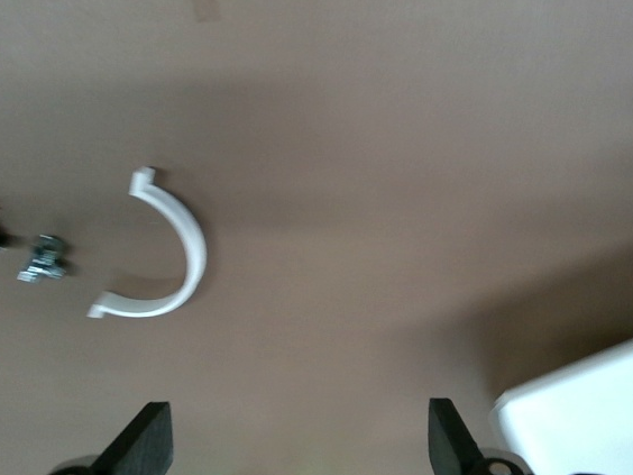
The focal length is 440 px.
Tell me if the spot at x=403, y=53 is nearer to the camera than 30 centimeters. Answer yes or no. No
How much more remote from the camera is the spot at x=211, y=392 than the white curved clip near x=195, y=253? 9.8 centimeters
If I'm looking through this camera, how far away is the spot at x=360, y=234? 46.1 centimeters
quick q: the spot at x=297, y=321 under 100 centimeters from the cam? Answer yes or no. Yes
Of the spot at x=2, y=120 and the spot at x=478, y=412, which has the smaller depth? The spot at x=2, y=120
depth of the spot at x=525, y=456 50.1 centimeters
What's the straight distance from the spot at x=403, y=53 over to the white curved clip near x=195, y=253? 28.7 centimeters
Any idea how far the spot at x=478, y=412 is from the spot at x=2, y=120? 63.6 centimeters
